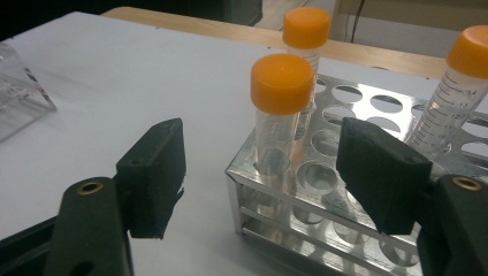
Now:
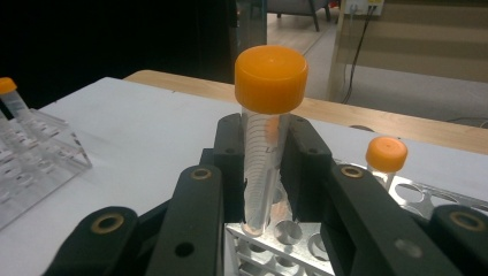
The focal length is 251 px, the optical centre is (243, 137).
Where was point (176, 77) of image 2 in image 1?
[161, 14]
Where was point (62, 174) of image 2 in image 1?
[19, 117]
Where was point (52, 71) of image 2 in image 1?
[14, 11]
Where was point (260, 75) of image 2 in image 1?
moved
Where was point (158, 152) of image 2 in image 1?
[138, 93]
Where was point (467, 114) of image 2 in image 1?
hidden
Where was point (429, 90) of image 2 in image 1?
[433, 47]
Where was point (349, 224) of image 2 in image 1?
on the gripper
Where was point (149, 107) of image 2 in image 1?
[127, 44]
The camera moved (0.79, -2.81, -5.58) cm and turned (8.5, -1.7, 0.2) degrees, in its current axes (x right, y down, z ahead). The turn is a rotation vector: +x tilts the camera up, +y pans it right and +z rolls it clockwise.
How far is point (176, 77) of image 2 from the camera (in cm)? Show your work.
Same point in image 1: (161, 14)
Lens distortion: small
With the camera's turn undone = (161, 14) rotated by (-8.5, 1.7, -0.2) degrees = (173, 58)
Disparity in y = 58 - 77 = -19 px
Pixels from centre = 58 - 137 = -79 px
Depth = (focal length * move down - pixels from centre * move ahead) / disparity = (251 * (-2.81) - (-79) * (-5.58)) / (-19) = (-705.31 - 440.82) / (-19) = -1146.13 / (-19) = 60.3 cm
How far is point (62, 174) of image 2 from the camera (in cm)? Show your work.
Same point in image 1: (19, 117)
Lens distortion: small
With the camera's turn undone = (19, 117) rotated by (-8.5, 1.7, -0.2) degrees = (32, 155)
Disparity in x = 32 - 62 = -30 px
Pixels from centre = 32 - 243 = -211 px
Depth = (focal length * move right - pixels from centre * move ahead) / disparity = (251 * 0.79 - (-211) * (-5.58)) / (-30) = (198.29 - 1177.38) / (-30) = -979.09 / (-30) = 32.6 cm
